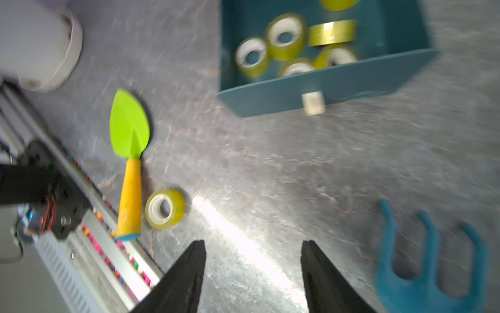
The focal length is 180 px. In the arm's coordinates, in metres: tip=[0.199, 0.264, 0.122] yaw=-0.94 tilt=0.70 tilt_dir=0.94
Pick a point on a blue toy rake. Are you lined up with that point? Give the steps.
Blue toy rake: at (427, 257)
Going straight down, the gripper lands at: (275, 220)
Gap right in the image: about 0.129 m
Gap up in the image: about -0.020 m
Image right, in the arm's axes = (cos(yaw), sin(yaw)) = (cos(-0.94), sin(-0.94)) = (0.590, -0.808)
Image up, in the arm's axes = (-sin(yaw), cos(yaw)) = (0.808, 0.590)
Move = gap right * image right + gap up * image up = 0.129 * (0.590, -0.808) + (-0.020) * (0.808, 0.590) = (0.060, -0.116) m
Target = tip + move = (0.199, 0.264) + (0.060, -0.116) = (0.259, 0.148) m
Length of the move = sqrt(0.060^2 + (-0.116)^2) = 0.131 m
Lined up (within 0.02 m)? 0.131 >= 0.02, so no
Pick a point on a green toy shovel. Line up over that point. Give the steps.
Green toy shovel: at (129, 124)
Going straight down, the gripper lands at: (275, 220)
Gap right in the image: about -0.224 m
Gap up in the image: about 0.123 m
Image right, in the arm's axes = (cos(yaw), sin(yaw)) = (cos(-0.94), sin(-0.94)) = (0.590, -0.808)
Image up, in the arm's axes = (-sin(yaw), cos(yaw)) = (0.808, 0.590)
Move = gap right * image right + gap up * image up = -0.224 * (0.590, -0.808) + 0.123 * (0.808, 0.590) = (-0.033, 0.254) m
Target = tip + move = (0.199, 0.264) + (-0.033, 0.254) = (0.166, 0.518) m
Length of the move = sqrt((-0.033)^2 + 0.254^2) = 0.256 m
Already lined up (within 0.02 m)? 0.256 >= 0.02, so no
